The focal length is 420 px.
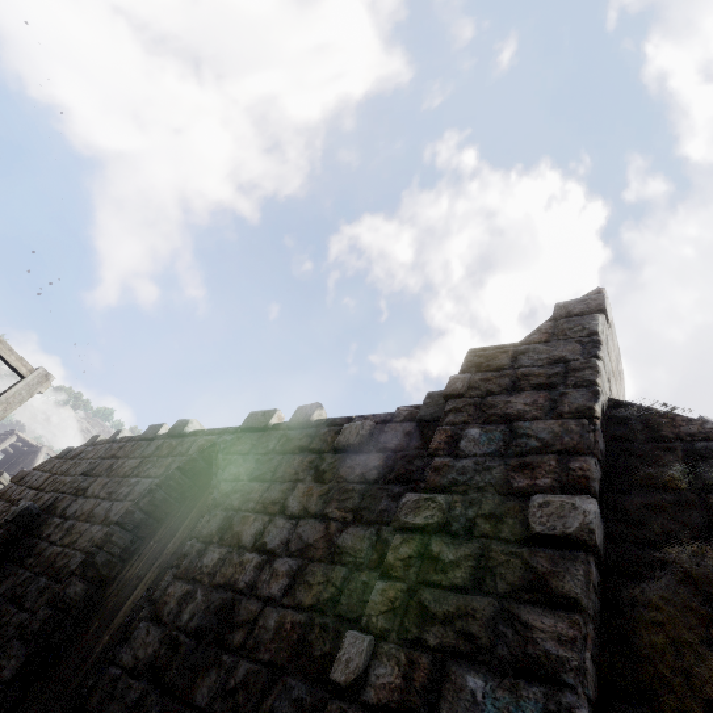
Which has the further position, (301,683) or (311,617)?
(311,617)

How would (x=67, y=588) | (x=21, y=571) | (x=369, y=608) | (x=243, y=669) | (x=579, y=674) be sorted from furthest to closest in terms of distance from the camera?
(x=21, y=571) → (x=67, y=588) → (x=243, y=669) → (x=369, y=608) → (x=579, y=674)

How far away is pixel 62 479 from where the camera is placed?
840 centimetres

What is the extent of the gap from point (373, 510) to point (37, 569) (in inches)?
221

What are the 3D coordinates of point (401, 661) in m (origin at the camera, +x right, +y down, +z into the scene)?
(0.26, 1.74, 2.32)

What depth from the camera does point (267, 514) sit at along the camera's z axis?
4478 mm

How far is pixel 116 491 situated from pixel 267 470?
3.34 metres

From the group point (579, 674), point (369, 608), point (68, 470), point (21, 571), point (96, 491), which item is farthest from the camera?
point (68, 470)

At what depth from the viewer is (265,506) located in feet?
15.1

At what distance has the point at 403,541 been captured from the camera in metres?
2.96

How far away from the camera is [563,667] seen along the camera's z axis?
1962 mm

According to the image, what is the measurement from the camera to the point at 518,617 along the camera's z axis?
2.23 meters

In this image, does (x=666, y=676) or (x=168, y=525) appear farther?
(x=168, y=525)

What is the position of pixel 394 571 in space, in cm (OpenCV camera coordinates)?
(26, 147, 280)

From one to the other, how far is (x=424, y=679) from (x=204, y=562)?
2949mm

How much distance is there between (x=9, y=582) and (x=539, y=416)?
767 centimetres

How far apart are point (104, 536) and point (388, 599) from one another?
495cm

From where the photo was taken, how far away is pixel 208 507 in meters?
5.19

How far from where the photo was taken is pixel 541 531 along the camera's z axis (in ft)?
8.21

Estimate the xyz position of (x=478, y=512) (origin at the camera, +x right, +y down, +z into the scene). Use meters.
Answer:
(0.85, 1.09, 2.88)

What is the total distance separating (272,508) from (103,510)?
146 inches

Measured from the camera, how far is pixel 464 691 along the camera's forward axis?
207 centimetres
